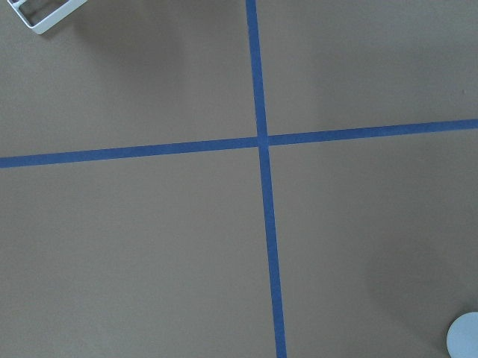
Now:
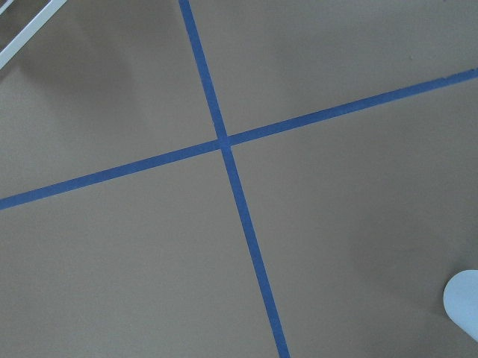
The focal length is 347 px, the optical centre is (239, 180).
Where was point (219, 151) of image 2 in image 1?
[257, 148]
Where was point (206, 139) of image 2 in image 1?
[246, 135]
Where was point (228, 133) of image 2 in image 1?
[269, 133]
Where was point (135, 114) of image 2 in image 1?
[180, 96]
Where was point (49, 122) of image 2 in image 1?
[93, 88]
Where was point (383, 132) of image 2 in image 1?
[422, 161]
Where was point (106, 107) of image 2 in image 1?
[153, 84]
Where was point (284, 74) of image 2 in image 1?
[335, 85]
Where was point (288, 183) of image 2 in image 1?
[318, 194]
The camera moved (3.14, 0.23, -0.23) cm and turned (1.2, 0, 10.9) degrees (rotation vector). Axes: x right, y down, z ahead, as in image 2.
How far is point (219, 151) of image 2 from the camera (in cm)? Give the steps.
In image 1: (257, 148)
Lens distortion: small
Corrected for the turn = (257, 148) rotated by (-1.2, 0, -10.9) degrees = (251, 152)
Parallax in x = 251 - 219 = 32 px
Pixels from centre = 251 - 239 = 12 px
Depth = (focal length · move right - pixels from centre · move ahead) / parallax = (347 · 3.14 - 12 · (-0.23)) / 32 = (1089.58 - (-2.76)) / 32 = 1092.34 / 32 = 34.1 cm
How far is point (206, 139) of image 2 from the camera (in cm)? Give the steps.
In image 1: (246, 135)
Lens distortion: small
Corrected for the turn = (246, 135) rotated by (-1.2, 0, -10.9) degrees = (238, 142)
Parallax in x = 238 - 206 = 32 px
Pixels from centre = 238 - 239 = -1 px
Depth = (focal length · move right - pixels from centre · move ahead) / parallax = (347 · 3.14 - (-1) · (-0.23)) / 32 = (1089.58 - 0.23) / 32 = 1089.35 / 32 = 34.0 cm
